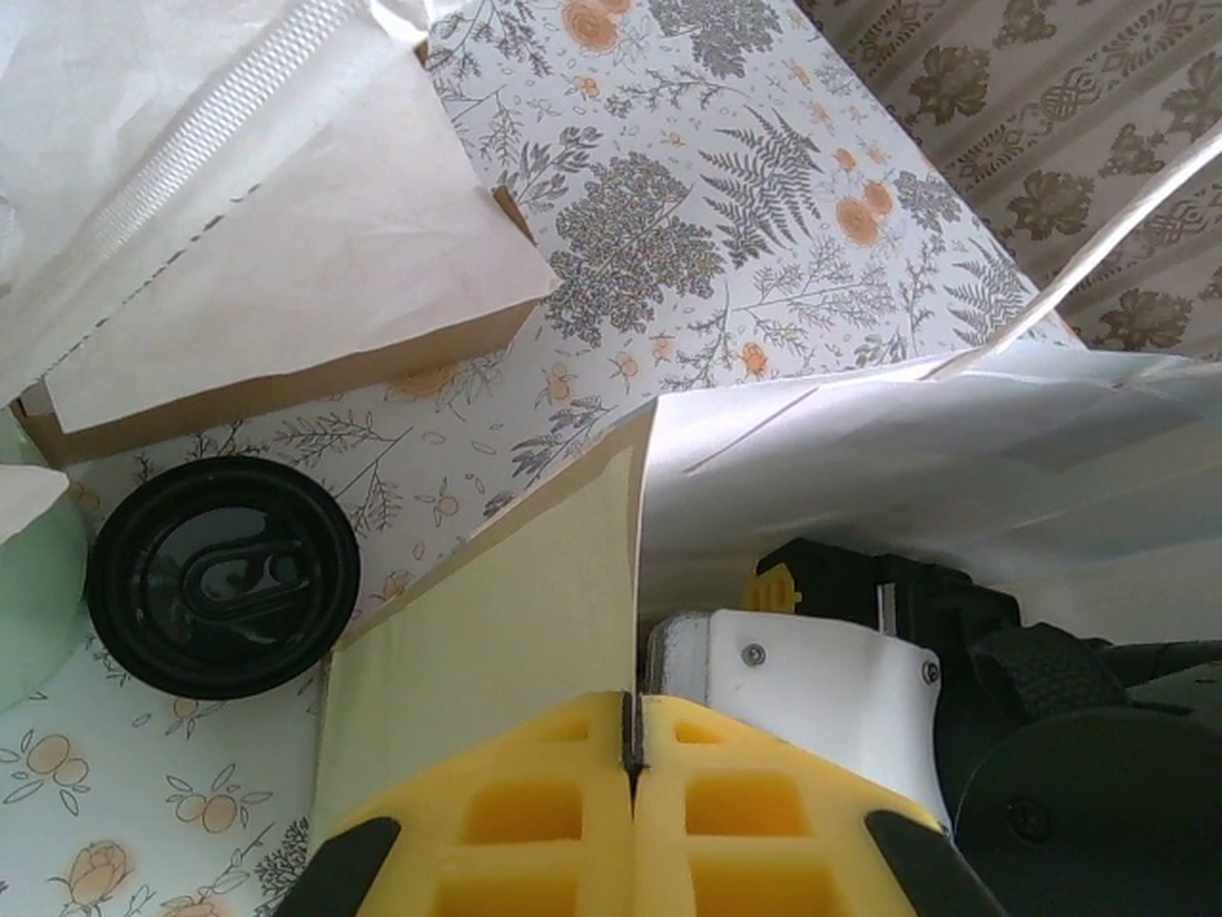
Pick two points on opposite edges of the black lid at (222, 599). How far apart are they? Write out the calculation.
Real size ≈ 8.9 cm
Edge pixels: (222, 457), (222, 698)
Size in pixels = 698 - 457 = 241 px
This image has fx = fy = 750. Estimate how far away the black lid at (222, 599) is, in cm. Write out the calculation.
Depth = focal length · real size / size in pixels = 750 · 8.9 / 241 = 27.7 cm
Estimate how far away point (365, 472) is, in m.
0.342
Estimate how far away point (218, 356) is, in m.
0.272
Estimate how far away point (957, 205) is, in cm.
63.2
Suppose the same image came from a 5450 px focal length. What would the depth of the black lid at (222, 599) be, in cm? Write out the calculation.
Depth = focal length · real size / size in pixels = 5450 · 8.9 / 241 = 201.3 cm
